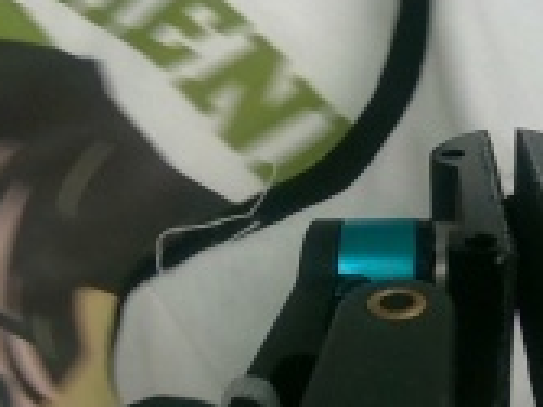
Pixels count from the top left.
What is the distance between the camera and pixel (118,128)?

16.1 centimetres

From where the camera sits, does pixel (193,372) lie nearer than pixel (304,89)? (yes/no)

Yes

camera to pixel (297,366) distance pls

7.6 centimetres

